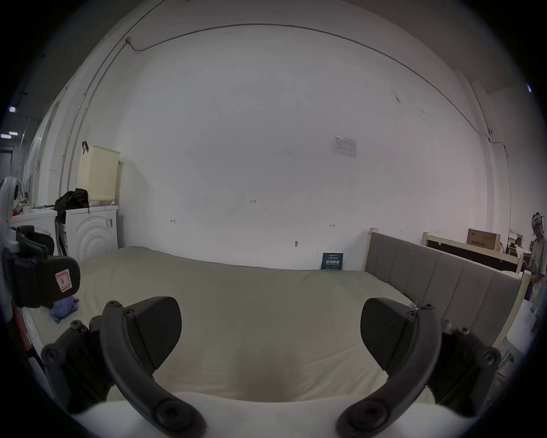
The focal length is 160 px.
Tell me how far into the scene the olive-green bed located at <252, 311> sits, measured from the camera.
23.4 inches.
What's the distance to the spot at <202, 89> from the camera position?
40.1 inches.
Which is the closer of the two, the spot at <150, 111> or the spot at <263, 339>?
The spot at <263, 339>.
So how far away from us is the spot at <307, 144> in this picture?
43.9 inches.
